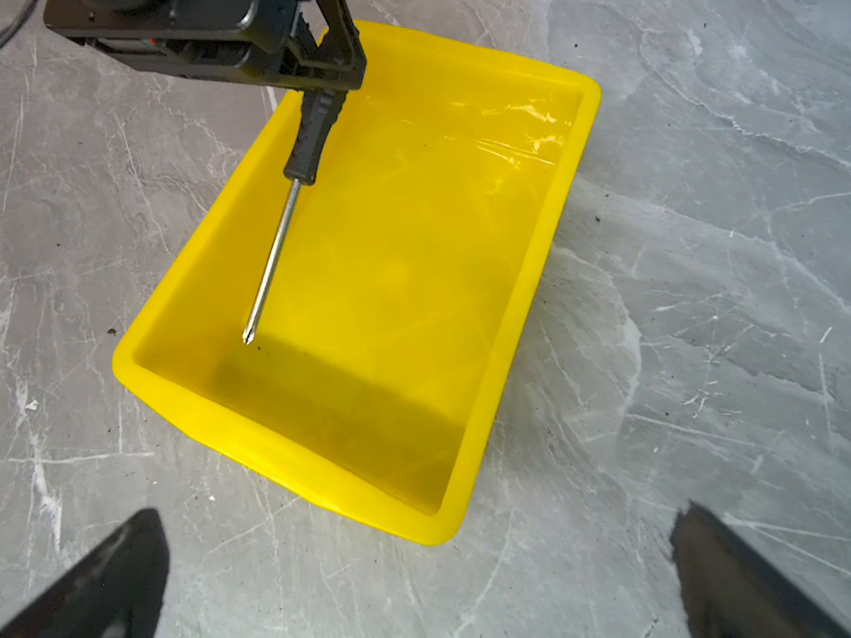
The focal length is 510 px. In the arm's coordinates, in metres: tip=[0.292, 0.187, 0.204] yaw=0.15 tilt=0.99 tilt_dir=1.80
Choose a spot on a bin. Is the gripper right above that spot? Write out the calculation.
Bin: at (337, 496)
Spot straight below the gripper: (469, 556)
Error right in the image ≈ -0.050 m
Error up in the image ≈ 0.019 m
Image right, in the arm's axes = (cos(yaw), sin(yaw)) = (cos(0.15), sin(0.15)) = (0.989, 0.149)
Image up, in the arm's axes = (-sin(yaw), cos(yaw)) = (-0.149, 0.989)
Move = error right × image right + error up × image up = -0.050 × (0.989, 0.149) + 0.019 × (-0.149, 0.989) = (-0.052, 0.011) m
New position = tip + move = (0.292, 0.187) + (-0.052, 0.011) = (0.240, 0.198) m
Distance to move = √((-0.052)² + 0.011²) = 0.053 m
Lined up (within 0.02 m)? 0.053 ≥ 0.02, so no
